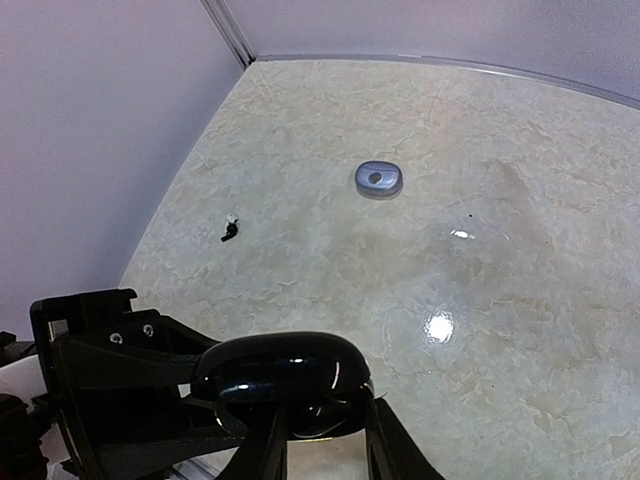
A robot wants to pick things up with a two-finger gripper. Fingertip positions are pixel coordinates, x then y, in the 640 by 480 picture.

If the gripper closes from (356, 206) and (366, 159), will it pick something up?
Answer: Yes

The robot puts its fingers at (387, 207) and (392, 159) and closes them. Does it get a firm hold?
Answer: Yes

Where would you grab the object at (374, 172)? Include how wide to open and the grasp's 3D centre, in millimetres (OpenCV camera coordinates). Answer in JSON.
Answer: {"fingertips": [[350, 182], [410, 184]], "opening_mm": 83, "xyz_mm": [79, -74, 449]}

